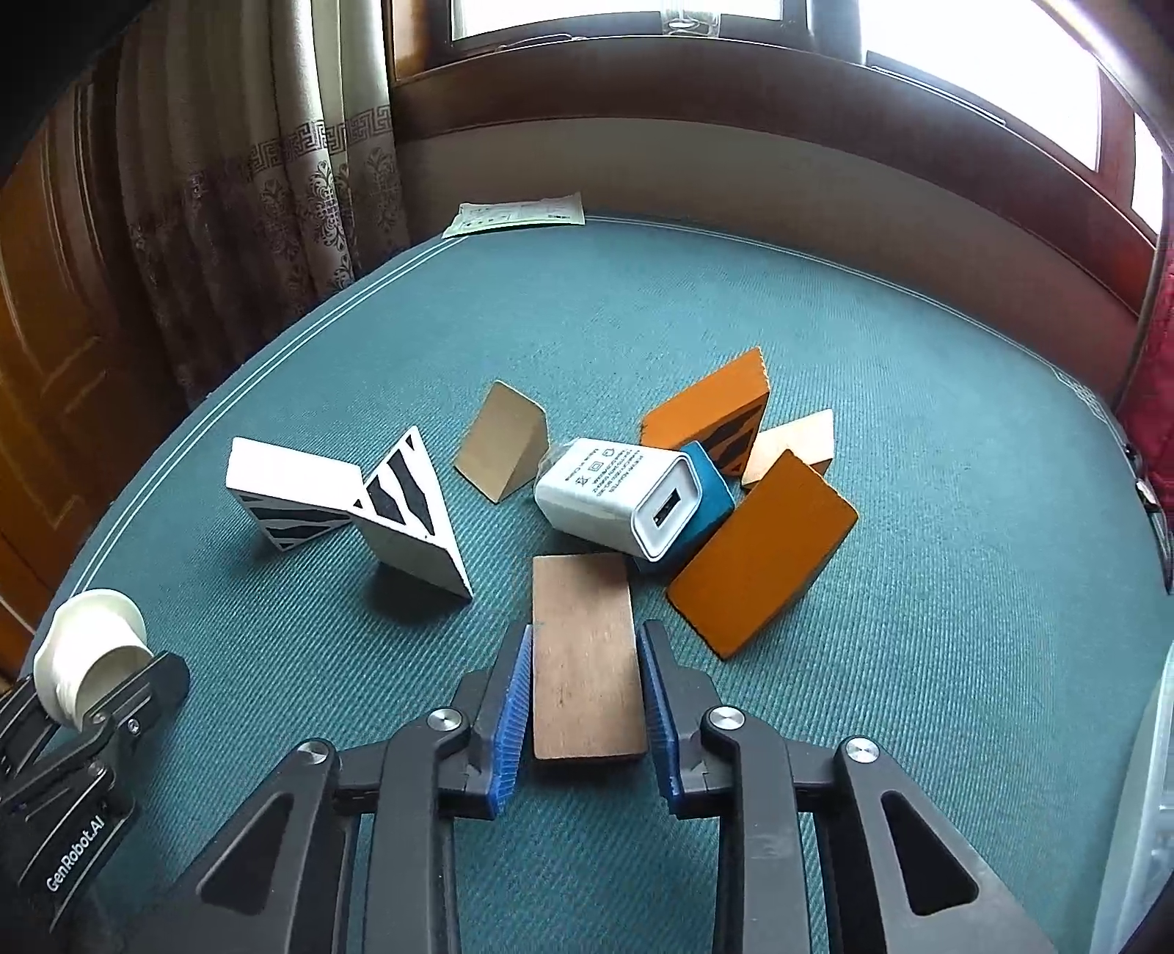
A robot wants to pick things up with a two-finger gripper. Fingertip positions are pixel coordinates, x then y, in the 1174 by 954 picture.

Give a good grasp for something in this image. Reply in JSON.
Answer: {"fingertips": [[348, 569], [483, 505]]}

